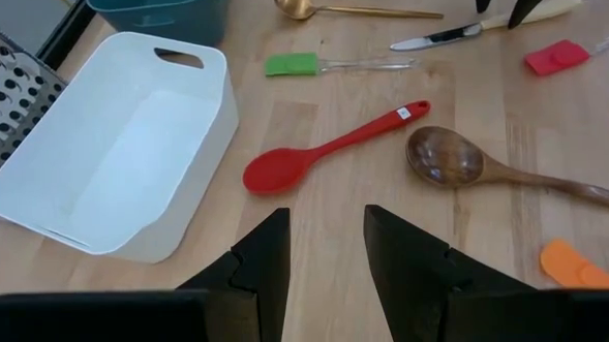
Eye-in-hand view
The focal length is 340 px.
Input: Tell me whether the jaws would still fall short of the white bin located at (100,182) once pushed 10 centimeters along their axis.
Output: yes
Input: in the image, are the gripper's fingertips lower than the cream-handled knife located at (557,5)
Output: Yes.
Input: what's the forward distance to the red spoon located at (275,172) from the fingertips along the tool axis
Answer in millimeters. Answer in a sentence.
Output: Only counting the approach direction, the red spoon located at (275,172) is forward of the fingertip plane by 196 millimeters.
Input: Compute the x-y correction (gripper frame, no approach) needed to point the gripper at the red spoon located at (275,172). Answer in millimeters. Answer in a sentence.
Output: The sideways and vertical offset from the gripper's axis to the red spoon located at (275,172) is 27 millimeters left and 63 millimeters down.
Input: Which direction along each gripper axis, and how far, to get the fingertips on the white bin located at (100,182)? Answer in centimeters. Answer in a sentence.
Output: The TCP reaches the white bin located at (100,182) after a tool-frame translation of 20.9 centimeters left, 8.3 centimeters down and 21.6 centimeters forward.
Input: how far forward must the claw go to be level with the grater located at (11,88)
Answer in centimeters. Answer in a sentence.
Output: For the fingertips to be even with the grater located at (11,88), the arm must advance 17.5 centimeters.
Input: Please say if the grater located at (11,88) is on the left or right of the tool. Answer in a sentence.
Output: The grater located at (11,88) is positioned to the gripper's left.
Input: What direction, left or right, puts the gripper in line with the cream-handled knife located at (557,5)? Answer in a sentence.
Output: The side of the gripper that the cream-handled knife located at (557,5) is on is the right.
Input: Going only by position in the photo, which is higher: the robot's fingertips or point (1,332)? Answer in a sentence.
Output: The robot's fingertips are higher in the photo.
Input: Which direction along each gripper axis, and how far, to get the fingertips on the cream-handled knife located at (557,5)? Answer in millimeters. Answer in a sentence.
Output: The hand-frame displacement from the fingertips to the cream-handled knife located at (557,5) is 289 millimeters right, 92 millimeters up and 317 millimeters forward.
